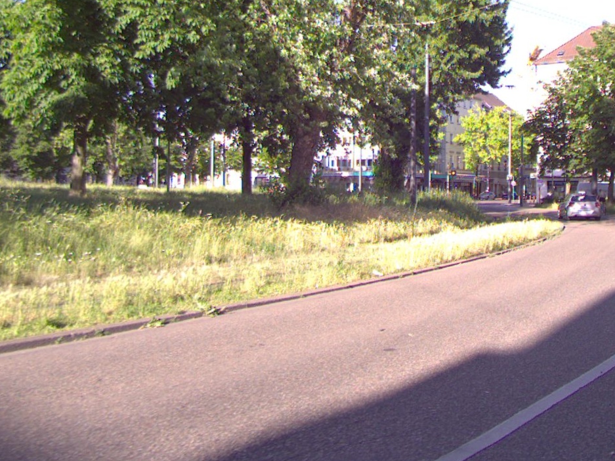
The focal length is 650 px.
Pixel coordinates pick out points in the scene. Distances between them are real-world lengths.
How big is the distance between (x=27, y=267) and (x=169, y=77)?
504 inches

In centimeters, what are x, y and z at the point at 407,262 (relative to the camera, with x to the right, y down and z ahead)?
(185, 57, 1185)

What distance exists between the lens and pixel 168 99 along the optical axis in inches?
943

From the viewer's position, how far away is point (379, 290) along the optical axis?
9108mm

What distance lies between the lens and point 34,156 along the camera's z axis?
80.9 meters

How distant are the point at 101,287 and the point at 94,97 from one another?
1327 cm

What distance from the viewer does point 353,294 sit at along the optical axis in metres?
8.76

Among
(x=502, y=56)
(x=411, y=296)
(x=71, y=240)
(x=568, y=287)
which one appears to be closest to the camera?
(x=411, y=296)

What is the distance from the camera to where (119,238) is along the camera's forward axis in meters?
12.5

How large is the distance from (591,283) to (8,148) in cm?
8052

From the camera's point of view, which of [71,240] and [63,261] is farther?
[71,240]

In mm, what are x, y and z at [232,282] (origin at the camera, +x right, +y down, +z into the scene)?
(-1057, 710, 9511)

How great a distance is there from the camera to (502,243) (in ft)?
52.2

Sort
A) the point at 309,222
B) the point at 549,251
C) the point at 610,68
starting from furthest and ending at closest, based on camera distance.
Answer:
1. the point at 610,68
2. the point at 309,222
3. the point at 549,251

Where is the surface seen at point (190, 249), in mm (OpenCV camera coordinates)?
(-2225, 337, 12842)

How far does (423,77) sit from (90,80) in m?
28.0

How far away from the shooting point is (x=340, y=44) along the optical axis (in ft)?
67.1

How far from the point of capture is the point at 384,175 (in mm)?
50110

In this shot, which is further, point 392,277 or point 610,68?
point 610,68

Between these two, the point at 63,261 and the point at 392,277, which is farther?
the point at 63,261

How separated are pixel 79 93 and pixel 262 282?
13.6m

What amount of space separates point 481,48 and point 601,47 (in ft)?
32.6

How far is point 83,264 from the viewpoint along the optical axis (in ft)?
37.1
